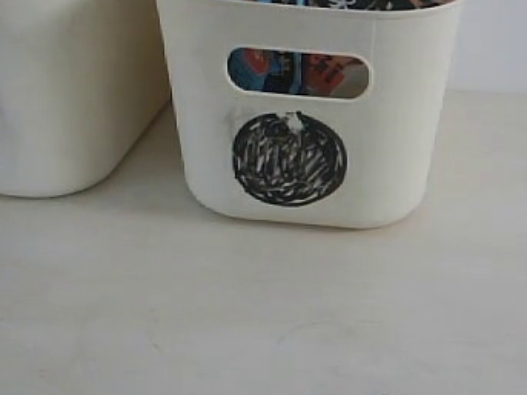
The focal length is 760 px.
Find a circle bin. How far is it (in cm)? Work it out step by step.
Position in the image: (374, 139)
Edge pixels: (169, 70), (447, 70)
Size in the image = 447 - 169 = 278 px
True size ~ 15.6 cm
Depth = focal length * true size / size in the image = 760 * 15.6 / 278 = 42.6 cm
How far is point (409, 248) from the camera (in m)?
0.465
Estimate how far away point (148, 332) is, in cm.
39.2
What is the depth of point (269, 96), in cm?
41.5
